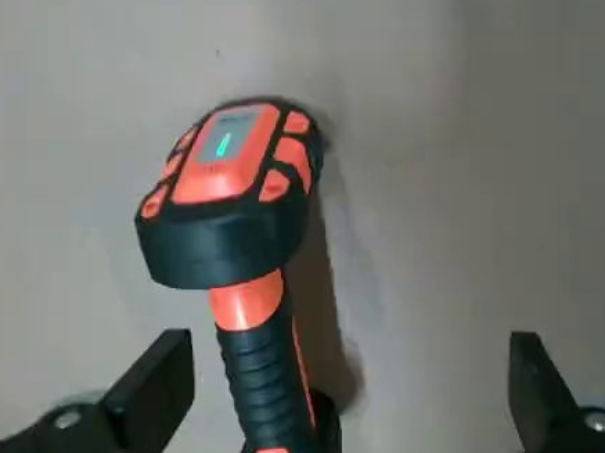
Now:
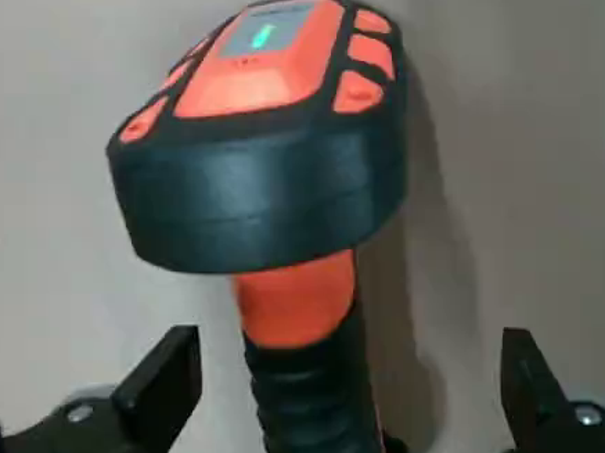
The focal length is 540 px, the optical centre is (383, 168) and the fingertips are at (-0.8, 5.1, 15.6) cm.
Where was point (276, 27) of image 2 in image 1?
[232, 135]
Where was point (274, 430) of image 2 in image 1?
[235, 378]
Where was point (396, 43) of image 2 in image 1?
[313, 132]
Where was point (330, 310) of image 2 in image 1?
[268, 303]
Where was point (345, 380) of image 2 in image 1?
[278, 346]
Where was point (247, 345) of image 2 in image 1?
[217, 329]
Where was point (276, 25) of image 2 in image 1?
[232, 134]
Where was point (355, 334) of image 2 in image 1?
[285, 318]
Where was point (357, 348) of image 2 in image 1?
[282, 329]
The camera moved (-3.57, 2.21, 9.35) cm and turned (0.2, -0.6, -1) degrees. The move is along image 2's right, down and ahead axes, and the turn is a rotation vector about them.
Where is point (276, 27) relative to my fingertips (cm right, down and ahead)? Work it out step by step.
In image 1: (232, 135)
Lens distortion: small
Corrected for the turn = (232, 135) rotated by (-0.2, 0.6, 1) degrees = (239, 134)
Shift in y = 134 - 27 = 107 px
Pixels from centre = 134 - 168 = -34 px
Depth = (focal length * move down - pixels from centre * move ahead) / shift = (540 * 2.21 - (-34) * 9.35) / 107 = (1193.4 - (-317.9)) / 107 = 1511.3 / 107 = 14.1 cm
Right of the camera = (x - centre x) * depth / focal length = (276 - 383) * 14.1 / 540 = -2.8 cm
Down from the camera = (y - centre y) * depth / focal length = (27 - 168) * 14.1 / 540 = -3.7 cm
Offset = (right, down, depth) - fingertips = (-2.8, -3.7, 14.1) - (-0.8, 5.1, 15.6) = (-2.0, -8.8, -1.5) cm
Between the fingers? no
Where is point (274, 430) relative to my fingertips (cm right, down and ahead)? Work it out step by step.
In image 1: (235, 378)
Lens distortion: small
Corrected for the turn = (235, 378) rotated by (-0.2, 0.6, 1) degrees = (237, 377)
Shift in y = 377 - 430 = -53 px
Pixels from centre = 377 - 168 = 209 px
Depth = (focal length * move down - pixels from centre * move ahead) / shift = (540 * 2.21 - 209 * 9.35) / (-53) = (1193.4 - 1954.15) / (-53) = -760.75 / (-53) = 14.4 cm
Right of the camera = (x - centre x) * depth / focal length = (274 - 383) * 14.4 / 540 = -2.9 cm
Down from the camera = (y - centre y) * depth / focal length = (430 - 168) * 14.4 / 540 = 7.0 cm
Offset = (right, down, depth) - fingertips = (-2.9, 7.0, 14.4) - (-0.8, 5.1, 15.6) = (-2.1, 1.9, -1.2) cm
Between the fingers? maybe
